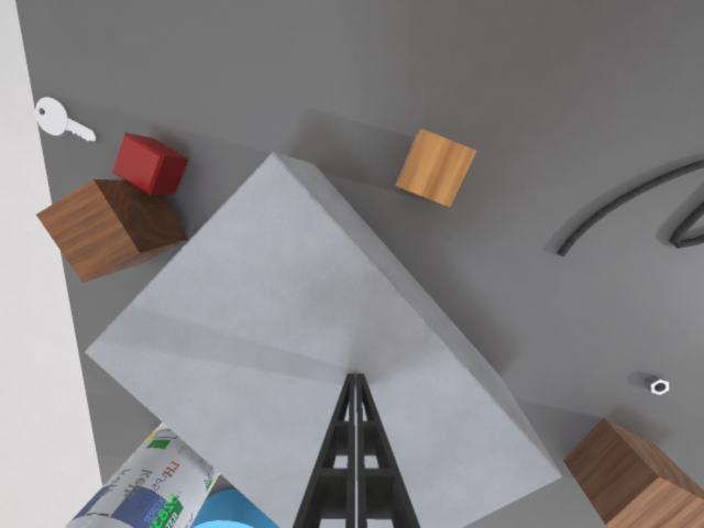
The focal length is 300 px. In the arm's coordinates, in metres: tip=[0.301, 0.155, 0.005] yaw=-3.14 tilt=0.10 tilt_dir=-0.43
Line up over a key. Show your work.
Key: pixel (59, 120)
Spot straight below the gripper: (355, 379)
Gap right in the image ≈ -0.184 m
Gap up in the image ≈ 0.120 m
Image right, in the arm's axes = (cos(yaw), sin(yaw)) = (cos(-3.14), sin(-3.14)) = (-1.000, -0.002)
Image up, in the arm's axes = (-sin(yaw), cos(yaw)) = (0.002, -1.000)
Move = gap right × image right + gap up × image up = -0.184 × (-1.000, -0.002) + 0.120 × (0.002, -1.000) = (0.184, -0.120) m
Goal = tip + move = (0.301, 0.155) + (0.184, -0.120) = (0.485, 0.035) m
Length of the move = √(0.184² + (-0.120)²) = 0.220 m
Lined up to begin with (within 0.02 m)? 0.220 ≥ 0.02, so no
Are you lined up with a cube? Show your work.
Cube: pixel (110, 227)
Spot straight below the gripper: (355, 379)
Gap right in the image ≈ -0.128 m
Gap up in the image ≈ 0.061 m
Image right, in the arm's axes = (cos(yaw), sin(yaw)) = (cos(-3.14), sin(-3.14)) = (-1.000, -0.002)
Image up, in the arm's axes = (-sin(yaw), cos(yaw)) = (0.002, -1.000)
Move = gap right × image right + gap up × image up = -0.128 × (-1.000, -0.002) + 0.061 × (0.002, -1.000) = (0.128, -0.061) m
Goal = tip + move = (0.301, 0.155) + (0.128, -0.061) = (0.429, 0.094) m
Length of the move = √(0.128² + (-0.061)²) = 0.142 m
Lined up (within 0.02 m)? 0.142 ≥ 0.02, so no
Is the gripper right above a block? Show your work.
Block: pixel (435, 167)
Spot straight below the gripper: (355, 379)
Gap right in the image ≈ 0.035 m
Gap up in the image ≈ 0.089 m
Image right, in the arm's axes = (cos(yaw), sin(yaw)) = (cos(-3.14), sin(-3.14)) = (-1.000, -0.002)
Image up, in the arm's axes = (-sin(yaw), cos(yaw)) = (0.002, -1.000)
Move = gap right × image right + gap up × image up = 0.035 × (-1.000, -0.002) + 0.089 × (0.002, -1.000) = (-0.035, -0.089) m
Goal = tip + move = (0.301, 0.155) + (-0.035, -0.089) = (0.266, 0.066) m
Length of the move = √((-0.035)² + (-0.089)²) = 0.096 m
Lined up (within 0.02 m)? 0.096 ≥ 0.02, so no
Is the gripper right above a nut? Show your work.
Nut: pixel (659, 387)
Spot straight below the gripper: (355, 379)
Gap right in the image ≈ 0.186 m
Gap up in the image ≈ -0.043 m
Image right, in the arm's axes = (cos(yaw), sin(yaw)) = (cos(-3.14), sin(-3.14)) = (-1.000, -0.002)
Image up, in the arm's axes = (-sin(yaw), cos(yaw)) = (0.002, -1.000)
Move = gap right × image right + gap up × image up = 0.186 × (-1.000, -0.002) + (-0.043) × (0.002, -1.000) = (-0.186, 0.043) m
Goal = tip + move = (0.301, 0.155) + (-0.186, 0.043) = (0.115, 0.198) m
Length of the move = √((-0.186)² + 0.043²) = 0.191 m
Lined up (within 0.02 m)? 0.191 ≥ 0.02, so no
